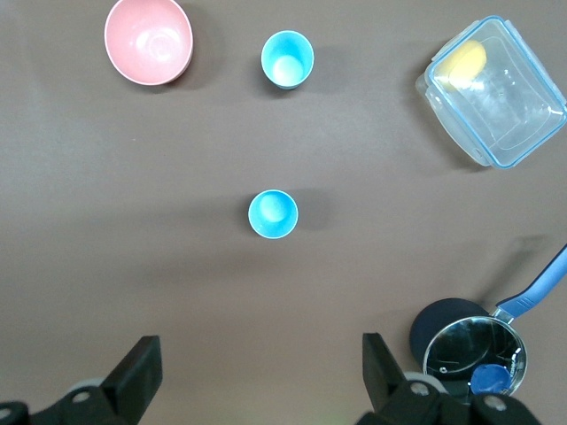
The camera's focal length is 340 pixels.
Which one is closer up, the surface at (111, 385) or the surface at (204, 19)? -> the surface at (111, 385)
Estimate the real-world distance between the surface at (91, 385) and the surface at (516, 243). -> 27.3 inches
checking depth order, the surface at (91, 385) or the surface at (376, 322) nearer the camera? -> the surface at (91, 385)
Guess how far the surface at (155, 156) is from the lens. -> 23.4 inches
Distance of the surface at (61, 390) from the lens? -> 26.3 inches
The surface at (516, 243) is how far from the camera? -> 24.1 inches
